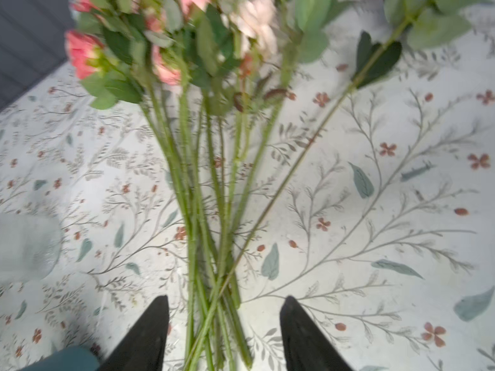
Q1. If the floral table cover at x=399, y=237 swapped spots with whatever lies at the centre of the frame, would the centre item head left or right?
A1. Right.

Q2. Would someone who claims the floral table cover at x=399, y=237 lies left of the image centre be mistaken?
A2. Yes.

